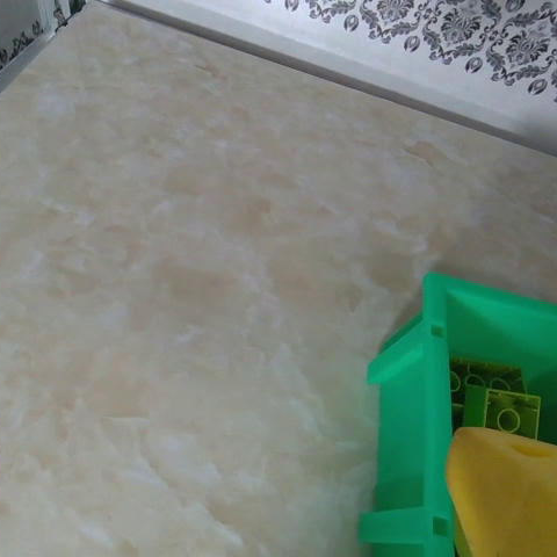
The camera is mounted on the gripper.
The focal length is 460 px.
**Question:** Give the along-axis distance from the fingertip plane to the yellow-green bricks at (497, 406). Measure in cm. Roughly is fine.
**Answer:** Approximately 13 centimetres.

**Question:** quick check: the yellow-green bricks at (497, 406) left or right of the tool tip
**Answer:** The yellow-green bricks at (497, 406)? right.

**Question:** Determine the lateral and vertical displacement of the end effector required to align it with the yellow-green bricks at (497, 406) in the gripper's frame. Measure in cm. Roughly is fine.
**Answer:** It's 16 centimetres to the right and 10 centimetres down.

